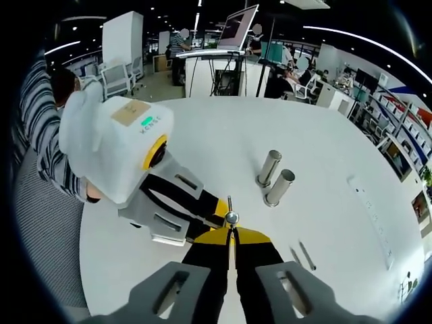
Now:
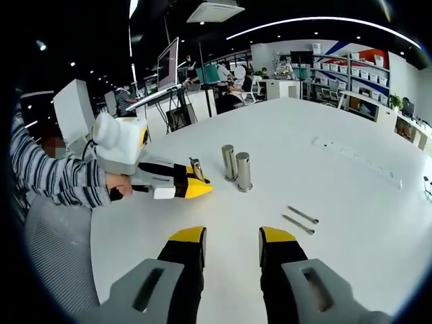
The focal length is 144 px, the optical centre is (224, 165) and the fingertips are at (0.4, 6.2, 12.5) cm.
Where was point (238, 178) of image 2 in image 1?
[269, 188]
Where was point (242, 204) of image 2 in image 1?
[261, 219]
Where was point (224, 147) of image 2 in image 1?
[272, 152]
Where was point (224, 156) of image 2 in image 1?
[267, 160]
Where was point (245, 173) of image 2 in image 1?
[280, 191]
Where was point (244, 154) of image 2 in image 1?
[290, 175]
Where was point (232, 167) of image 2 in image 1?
[269, 174]
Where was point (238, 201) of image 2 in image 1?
[261, 212]
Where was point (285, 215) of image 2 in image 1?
[292, 249]
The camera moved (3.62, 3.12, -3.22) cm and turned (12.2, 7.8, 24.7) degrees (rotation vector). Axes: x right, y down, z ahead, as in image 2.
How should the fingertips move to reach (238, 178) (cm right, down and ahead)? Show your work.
Same point in image 1: (269, 188)
Lens distortion: too large to triangulate
Depth by eye ≈ 26.0 cm
Right of the camera ≈ 2.5 cm
Down from the camera ≈ 2.5 cm
From the fingertips = (right, down, depth) − fingertips = (2.5, 2.5, 26.0) − (0.4, 6.2, 12.5) = (2.1, -3.7, 13.5) cm
Between the fingers? no
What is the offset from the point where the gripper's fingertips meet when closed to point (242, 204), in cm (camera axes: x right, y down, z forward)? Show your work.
Same point in image 1: (261, 219)
Lens distortion: small
Without the rotation = (261, 219) rotated by (-12.2, -7.8, -24.7) degrees = (270, 235)
Shift in y = 235 − 204 = 31 px
Pixels from centre = 235 − 165 = 70 px
Depth = (focal length × move down − pixels from centre × move ahead) ÷ shift = (144 × 3.12 − 70 × (-3.22)) ÷ 31 = (449.28 − (-225.4)) ÷ 31 = 674.68 ÷ 31 = 21.8 cm
Right of the camera ≈ 2.8 cm
Down from the camera ≈ 6.2 cm
From the fingertips = (right, down, depth) − fingertips = (2.8, 6.2, 21.8) − (0.4, 6.2, 12.5) = (2.4, 0.0, 9.3) cm
Between the fingers? no
